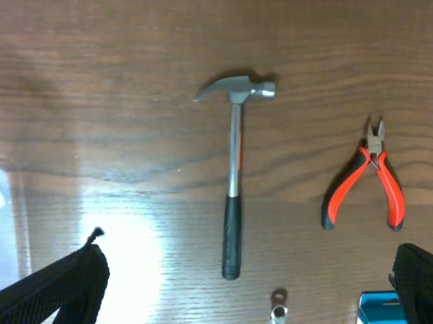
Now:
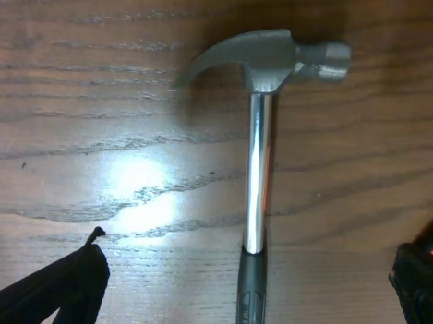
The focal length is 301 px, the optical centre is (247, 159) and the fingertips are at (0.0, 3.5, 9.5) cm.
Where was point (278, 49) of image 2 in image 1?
[243, 83]
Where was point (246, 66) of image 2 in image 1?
[229, 90]
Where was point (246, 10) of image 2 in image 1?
[228, 68]
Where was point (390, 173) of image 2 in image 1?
[306, 150]
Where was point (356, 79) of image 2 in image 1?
[282, 100]
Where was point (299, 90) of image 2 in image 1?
[254, 105]
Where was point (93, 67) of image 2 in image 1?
[153, 93]
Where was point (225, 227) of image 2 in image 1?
[215, 185]
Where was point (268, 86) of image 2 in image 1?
[239, 100]
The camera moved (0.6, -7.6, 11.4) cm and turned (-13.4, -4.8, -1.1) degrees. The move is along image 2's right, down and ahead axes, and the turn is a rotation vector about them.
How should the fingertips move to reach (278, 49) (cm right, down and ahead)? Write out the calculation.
Same point in image 1: (243, 83)
Lens distortion: small
Corrected for the turn = (243, 83) rotated by (13.4, 4.8, 1.1) degrees = (272, 2)
Disparity in y = 2 - 49 = -47 px
Pixels from centre = 2 - 159 = -157 px
Depth = (focal length × move down - pixels from centre × move ahead) / disparity = (301 × (-7.6) - (-157) × 11.4) / (-47) = (-2287.6 - (-1789.8)) / (-47) = -497.8 / (-47) = 10.6 cm
Right of the camera = (x - centre x) × depth / focal length = (278 - 247) × 10.6 / 301 = 1.1 cm
Down from the camera = (y - centre y) × depth / focal length = (49 - 159) × 10.6 / 301 = -3.9 cm
Offset = (right, down, depth) - fingertips = (1.1, -3.9, 10.6) - (0.0, 3.5, 9.5) = (1.1, -7.4, 1.1) cm
Between the fingers? no
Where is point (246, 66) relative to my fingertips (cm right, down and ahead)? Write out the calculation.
Same point in image 1: (229, 90)
Lens distortion: small
Corrected for the turn = (229, 90) rotated by (13.4, 4.8, 1.1) degrees = (256, 10)
Disparity in y = 10 - 66 = -56 px
Pixels from centre = 10 - 159 = -149 px
Depth = (focal length × move down - pixels from centre × move ahead) / disparity = (301 × (-7.6) - (-149) × 11.4) / (-56) = (-2287.6 - (-1698.6)) / (-56) = -589 / (-56) = 10.5 cm
Right of the camera = (x - centre x) × depth / focal length = (246 - 247) × 10.5 / 301 = 0.0 cm
Down from the camera = (y - centre y) × depth / focal length = (66 - 159) × 10.5 / 301 = -3.2 cm
Offset = (right, down, depth) - fingertips = (0.0, -3.2, 10.5) - (0.0, 3.5, 9.5) = (0.0, -6.7, 1.0) cm
Between the fingers? no
